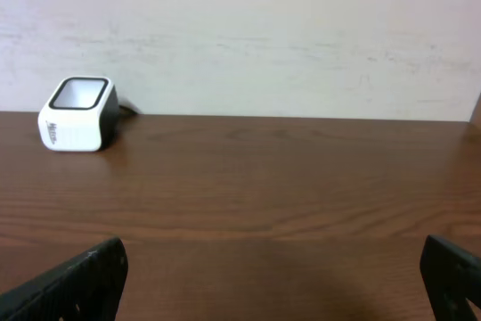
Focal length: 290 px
Query: Say whether the white barcode scanner is left of the gripper.
A) No
B) Yes
Result: B
Query: How far does the hand need to go straight ahead to be even with the white barcode scanner?
A) 0.64 m
B) 0.32 m
Result: B
